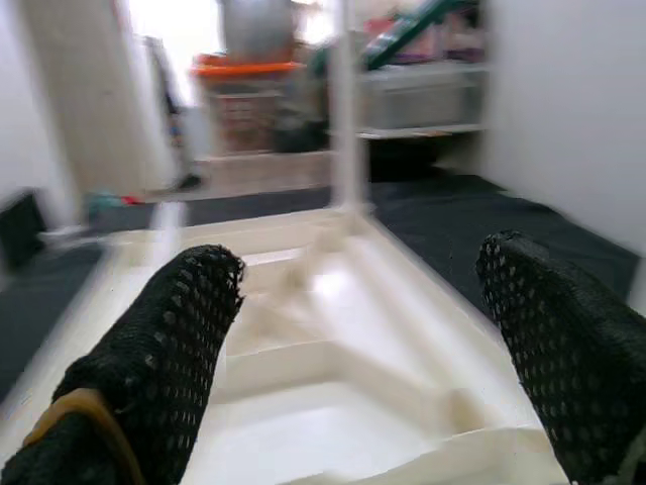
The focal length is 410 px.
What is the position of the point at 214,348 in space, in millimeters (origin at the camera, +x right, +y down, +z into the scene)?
(-24, 23, 85)

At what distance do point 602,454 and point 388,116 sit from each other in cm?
90.0

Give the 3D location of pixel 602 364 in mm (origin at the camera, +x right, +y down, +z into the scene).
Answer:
(41, 19, 60)

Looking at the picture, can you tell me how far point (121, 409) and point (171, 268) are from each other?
0.031m

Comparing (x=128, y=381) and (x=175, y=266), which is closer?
(x=128, y=381)

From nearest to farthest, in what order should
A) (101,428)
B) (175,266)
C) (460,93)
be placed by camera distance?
(101,428) < (175,266) < (460,93)

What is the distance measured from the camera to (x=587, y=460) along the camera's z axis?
0.209 feet

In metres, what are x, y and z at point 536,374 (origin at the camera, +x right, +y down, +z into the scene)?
(0.040, 0.026, 0.077)

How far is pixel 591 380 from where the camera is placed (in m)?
0.062

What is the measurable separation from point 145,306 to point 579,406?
74 mm

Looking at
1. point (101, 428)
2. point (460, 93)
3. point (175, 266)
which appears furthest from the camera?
point (460, 93)

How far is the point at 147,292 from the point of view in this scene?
7.5 cm

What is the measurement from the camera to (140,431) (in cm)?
5.9

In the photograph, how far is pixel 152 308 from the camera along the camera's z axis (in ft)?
0.226

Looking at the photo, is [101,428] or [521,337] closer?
[101,428]

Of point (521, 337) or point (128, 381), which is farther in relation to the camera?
point (521, 337)

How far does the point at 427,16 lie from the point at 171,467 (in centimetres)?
103.3

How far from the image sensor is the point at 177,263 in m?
0.083

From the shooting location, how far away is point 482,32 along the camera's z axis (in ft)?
2.910

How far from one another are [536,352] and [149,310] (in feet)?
0.231

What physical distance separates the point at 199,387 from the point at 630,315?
74 mm

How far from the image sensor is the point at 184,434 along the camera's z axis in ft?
0.223

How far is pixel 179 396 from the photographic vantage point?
6.7cm
